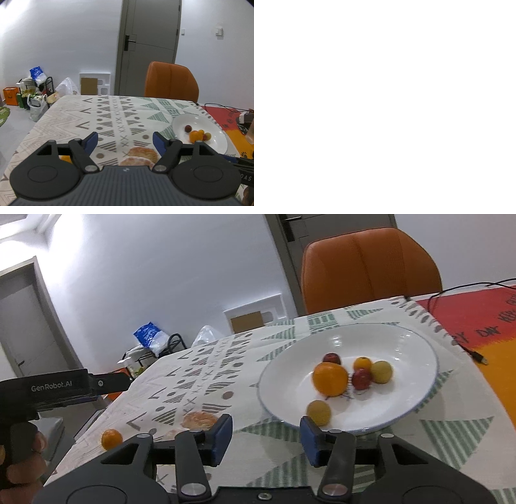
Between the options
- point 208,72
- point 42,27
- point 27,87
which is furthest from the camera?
point 27,87

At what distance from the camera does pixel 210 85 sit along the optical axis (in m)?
1.001

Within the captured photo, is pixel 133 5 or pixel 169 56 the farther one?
pixel 169 56

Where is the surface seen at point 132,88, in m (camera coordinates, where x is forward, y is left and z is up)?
(1.815, -0.101, 0.271)

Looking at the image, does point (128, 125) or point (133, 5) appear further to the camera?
point (133, 5)

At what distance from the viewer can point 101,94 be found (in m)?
1.755

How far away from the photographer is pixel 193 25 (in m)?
1.080

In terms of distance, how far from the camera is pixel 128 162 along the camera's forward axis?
234mm

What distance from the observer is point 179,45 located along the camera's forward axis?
149.7 centimetres

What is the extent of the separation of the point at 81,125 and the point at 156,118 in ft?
0.843

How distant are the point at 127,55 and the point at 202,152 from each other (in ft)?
5.512

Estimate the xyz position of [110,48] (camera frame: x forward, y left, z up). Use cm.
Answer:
(151.1, 21.0, 80.2)

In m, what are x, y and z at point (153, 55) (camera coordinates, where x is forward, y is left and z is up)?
(1.608, -0.403, 0.744)

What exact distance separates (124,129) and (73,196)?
307mm

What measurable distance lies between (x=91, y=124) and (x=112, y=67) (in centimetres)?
143.5

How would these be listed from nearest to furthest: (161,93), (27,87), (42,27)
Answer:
(161,93) < (42,27) < (27,87)

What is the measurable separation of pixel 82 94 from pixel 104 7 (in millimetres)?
1337

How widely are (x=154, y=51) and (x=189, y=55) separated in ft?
1.742

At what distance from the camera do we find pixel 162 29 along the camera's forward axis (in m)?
1.419

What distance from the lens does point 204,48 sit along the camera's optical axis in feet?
3.256

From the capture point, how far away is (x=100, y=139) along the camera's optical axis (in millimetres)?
292

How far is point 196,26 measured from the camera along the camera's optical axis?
101.9cm

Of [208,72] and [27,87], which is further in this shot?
[27,87]
